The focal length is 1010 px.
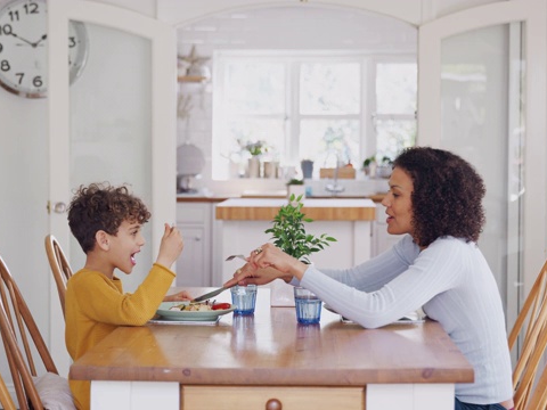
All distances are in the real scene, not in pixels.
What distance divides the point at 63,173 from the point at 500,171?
2.00 meters

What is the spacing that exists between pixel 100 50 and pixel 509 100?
1.91 metres

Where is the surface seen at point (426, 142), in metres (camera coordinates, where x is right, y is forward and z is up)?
(0.70, 4.60, 0.28)

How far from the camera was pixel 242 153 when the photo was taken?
8.47 m

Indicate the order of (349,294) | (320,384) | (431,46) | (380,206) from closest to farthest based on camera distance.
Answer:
(320,384), (349,294), (431,46), (380,206)

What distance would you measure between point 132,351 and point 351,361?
444 millimetres

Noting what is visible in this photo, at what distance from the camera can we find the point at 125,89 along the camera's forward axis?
15.5ft

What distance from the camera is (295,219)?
2.58 m

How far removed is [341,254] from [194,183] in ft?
11.6

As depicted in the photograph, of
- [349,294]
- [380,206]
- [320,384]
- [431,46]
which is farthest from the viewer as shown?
[380,206]

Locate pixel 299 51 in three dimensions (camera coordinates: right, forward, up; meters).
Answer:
(0.21, 8.24, 1.25)

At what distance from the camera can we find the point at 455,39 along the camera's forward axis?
15.2 feet

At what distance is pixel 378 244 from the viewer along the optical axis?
25.3 ft

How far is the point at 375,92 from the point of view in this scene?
837 centimetres

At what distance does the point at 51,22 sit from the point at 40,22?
44 centimetres

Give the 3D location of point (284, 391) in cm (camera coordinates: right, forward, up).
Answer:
(2, 190, -35)

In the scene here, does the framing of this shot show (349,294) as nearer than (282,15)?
Yes

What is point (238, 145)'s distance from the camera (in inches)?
334

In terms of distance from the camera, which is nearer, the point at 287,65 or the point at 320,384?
the point at 320,384

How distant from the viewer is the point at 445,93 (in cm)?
465

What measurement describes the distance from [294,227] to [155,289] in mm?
420

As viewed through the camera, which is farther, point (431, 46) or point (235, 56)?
point (235, 56)

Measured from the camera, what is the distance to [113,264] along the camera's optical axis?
104 inches
